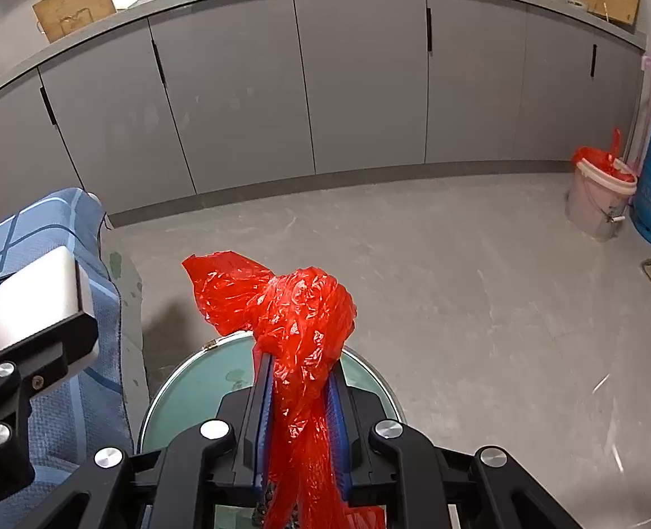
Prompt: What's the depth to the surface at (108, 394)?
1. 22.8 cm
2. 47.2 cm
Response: 1

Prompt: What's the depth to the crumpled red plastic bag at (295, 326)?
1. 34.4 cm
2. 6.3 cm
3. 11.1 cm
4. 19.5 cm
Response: 3

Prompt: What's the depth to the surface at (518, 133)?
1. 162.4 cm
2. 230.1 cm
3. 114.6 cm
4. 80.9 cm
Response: 3

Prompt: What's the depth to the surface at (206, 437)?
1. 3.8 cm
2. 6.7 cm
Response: 2

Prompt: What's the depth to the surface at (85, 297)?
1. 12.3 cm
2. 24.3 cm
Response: 1

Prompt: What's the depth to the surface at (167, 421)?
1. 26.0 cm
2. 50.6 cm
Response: 1

